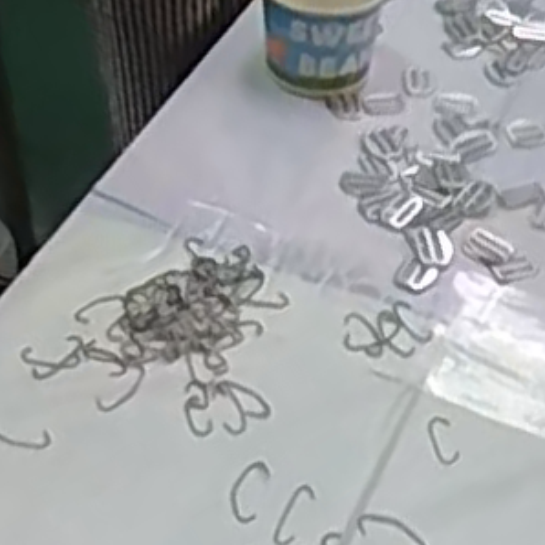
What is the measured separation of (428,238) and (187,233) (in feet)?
0.531

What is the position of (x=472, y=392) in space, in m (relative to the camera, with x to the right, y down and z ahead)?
(0.118, 0.071, 0.665)

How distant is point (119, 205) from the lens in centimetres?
79.2

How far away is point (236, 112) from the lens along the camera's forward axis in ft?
2.915

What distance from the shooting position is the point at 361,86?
89.4cm

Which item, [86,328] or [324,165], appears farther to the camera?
[324,165]

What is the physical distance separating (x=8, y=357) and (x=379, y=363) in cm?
22.1

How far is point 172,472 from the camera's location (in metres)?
0.625

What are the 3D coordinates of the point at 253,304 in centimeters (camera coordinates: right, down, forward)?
(-1.2, 2.0, 72.3)

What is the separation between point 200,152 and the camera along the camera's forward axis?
85.0cm

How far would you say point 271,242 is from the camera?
0.768 meters

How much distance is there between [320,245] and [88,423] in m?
0.208

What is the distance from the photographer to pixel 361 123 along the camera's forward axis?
34.26 inches

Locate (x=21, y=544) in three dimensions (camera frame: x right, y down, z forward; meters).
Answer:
(-0.131, 0.141, 0.591)

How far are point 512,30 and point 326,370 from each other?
1.411 ft

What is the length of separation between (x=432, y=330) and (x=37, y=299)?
0.246m

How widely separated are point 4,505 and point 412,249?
1.028ft

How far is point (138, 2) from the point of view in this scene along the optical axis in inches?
44.84

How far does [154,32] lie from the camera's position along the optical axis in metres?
1.169
